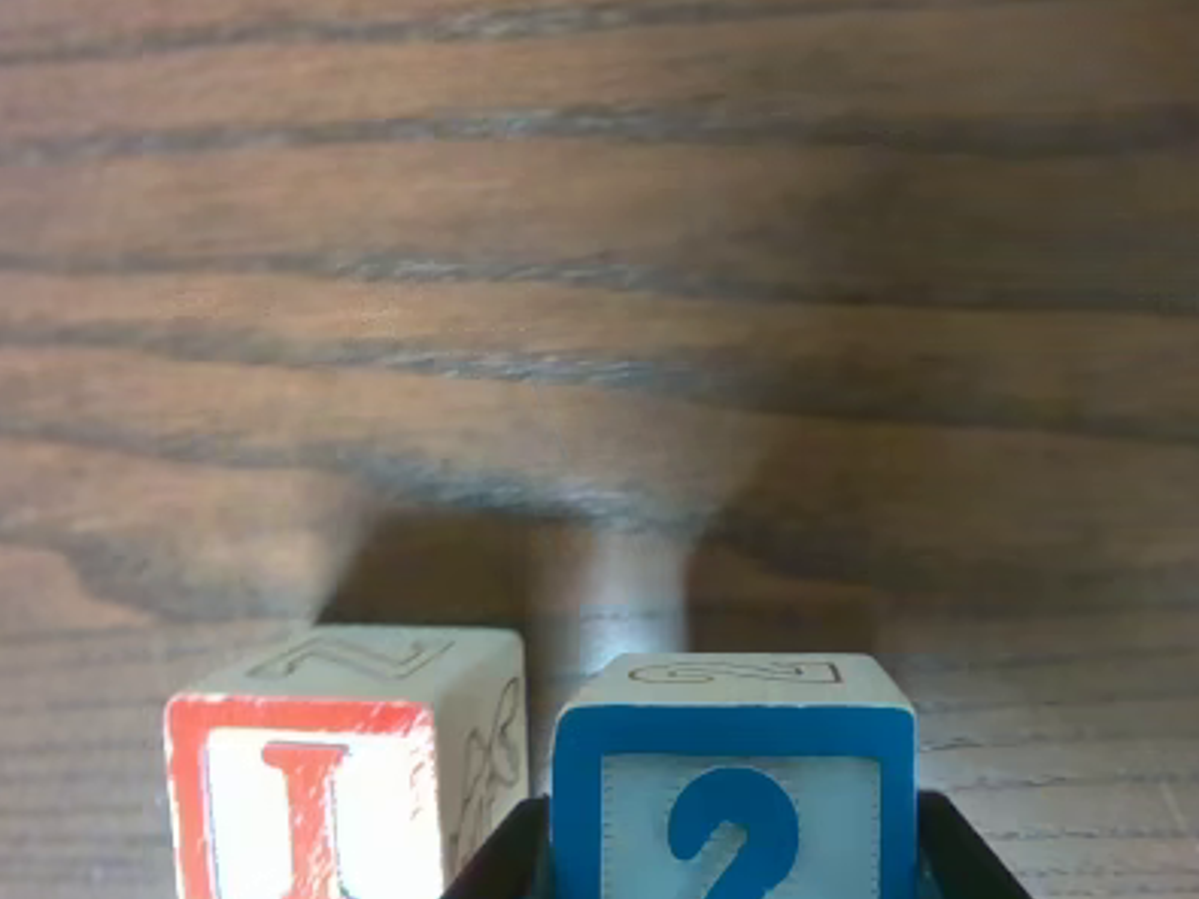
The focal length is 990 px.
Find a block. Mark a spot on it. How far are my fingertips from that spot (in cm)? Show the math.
Where the fingertips would meet: pixel (714, 877), depth ≈ 9.5 cm
Block: pixel (730, 757), depth ≈ 8.1 cm
Ahead = object depth - fingertip depth = 8.1 - 9.5 = -1.4 cm
Right of the fingertips ≈ 0.1 cm
Down from the fingertips ≈ -1.5 cm
Straight-line distance = sqrt(ahead^2 + right^2 + down^2) = sqrt((-1.4)^2 + 0.1^2 + (-1.5)^2) = 2.1 cm
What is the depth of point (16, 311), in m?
0.131
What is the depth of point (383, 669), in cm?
11.0
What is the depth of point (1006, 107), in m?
0.113
